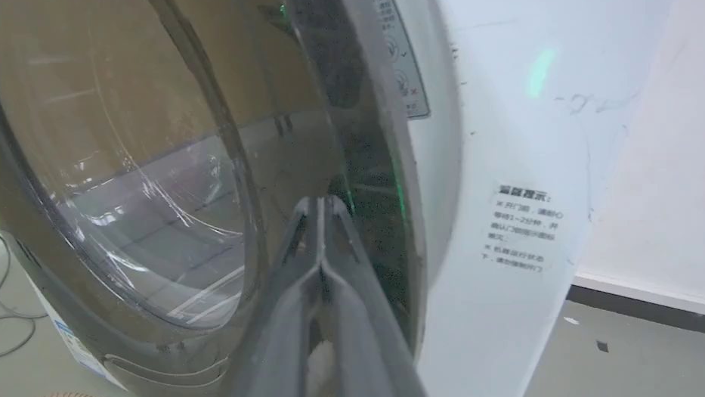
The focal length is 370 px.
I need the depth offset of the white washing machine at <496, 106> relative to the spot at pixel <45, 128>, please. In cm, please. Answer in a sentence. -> Depth difference is -14.1cm.
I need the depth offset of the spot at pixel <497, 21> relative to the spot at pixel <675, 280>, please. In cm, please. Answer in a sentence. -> Depth difference is -56.6cm.
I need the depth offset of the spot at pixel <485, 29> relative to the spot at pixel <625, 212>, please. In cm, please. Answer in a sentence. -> Depth difference is -52.6cm.
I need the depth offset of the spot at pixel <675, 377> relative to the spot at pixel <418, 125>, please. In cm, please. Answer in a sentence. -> Depth difference is 44.5cm.
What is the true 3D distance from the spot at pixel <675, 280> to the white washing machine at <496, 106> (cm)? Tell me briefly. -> ~78.7cm
